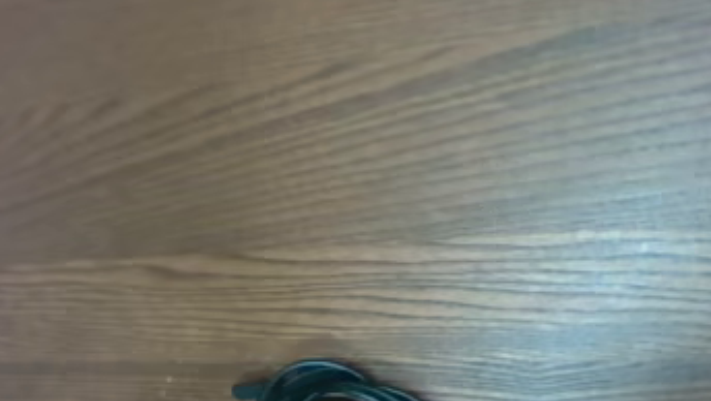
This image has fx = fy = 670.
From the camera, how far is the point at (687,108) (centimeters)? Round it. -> ~35 centimeters
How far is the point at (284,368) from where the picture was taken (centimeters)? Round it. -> ~43 centimeters
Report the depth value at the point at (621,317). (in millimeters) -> ~350 millimeters
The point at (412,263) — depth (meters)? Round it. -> ~0.41 meters
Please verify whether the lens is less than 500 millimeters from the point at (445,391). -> yes
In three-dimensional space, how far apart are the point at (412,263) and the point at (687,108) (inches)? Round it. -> ~7 inches
